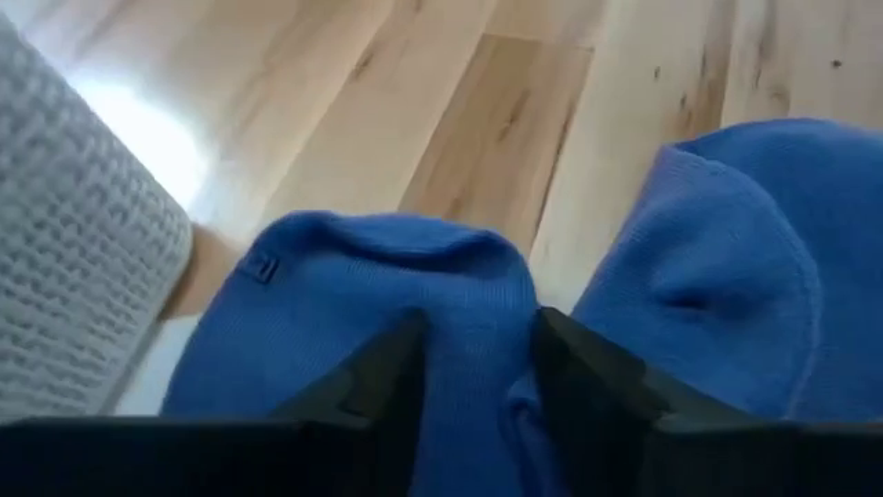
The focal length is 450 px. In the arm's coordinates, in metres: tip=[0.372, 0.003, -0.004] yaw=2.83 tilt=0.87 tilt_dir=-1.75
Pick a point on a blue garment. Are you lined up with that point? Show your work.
Blue garment: pixel (475, 311)
Going straight down, the gripper lands at: (485, 330)
Gap right in the picture ≈ -0.002 m
Gap up in the picture ≈ 0.002 m
Picture right, in the arm's axes = (cos(yaw), sin(yaw)) = (cos(2.83), sin(2.83)) = (-0.952, 0.307)
Picture up, in the arm's axes = (-sin(yaw), cos(yaw)) = (-0.307, -0.952)
Move = gap right * picture right + gap up * picture up = -0.002 * (-0.952, 0.307) + 0.002 * (-0.307, -0.952) = (0.001, -0.003) m
New position = tip + move = (0.372, 0.003) + (0.001, -0.003) = (0.373, 0.000) m
Distance to move = sqrt(0.001^2 + (-0.003)^2) = 0.003 m
Lined up (within 0.02 m)? 0.003 < 0.02, so yes
